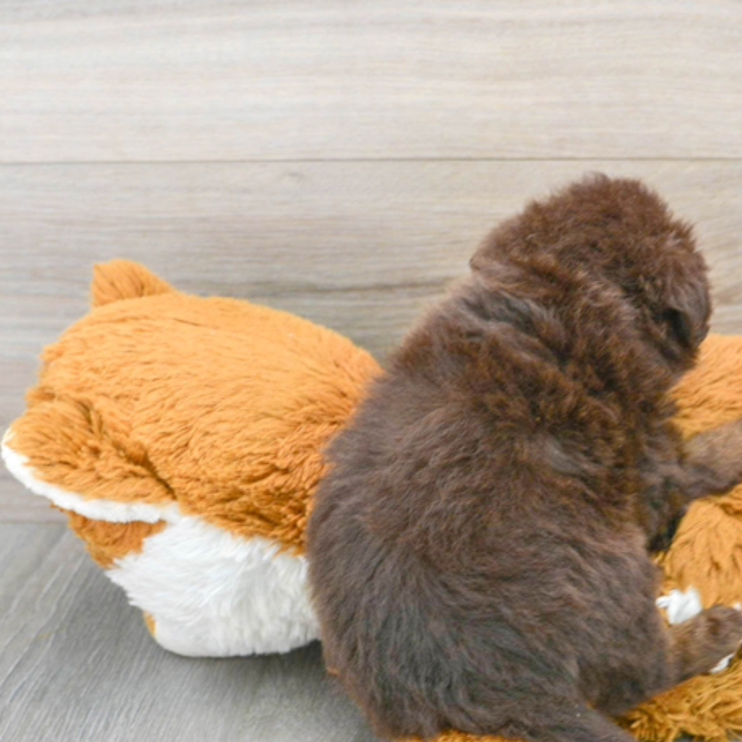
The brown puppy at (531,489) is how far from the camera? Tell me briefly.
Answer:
The depth of the brown puppy at (531,489) is 61.0 centimetres.
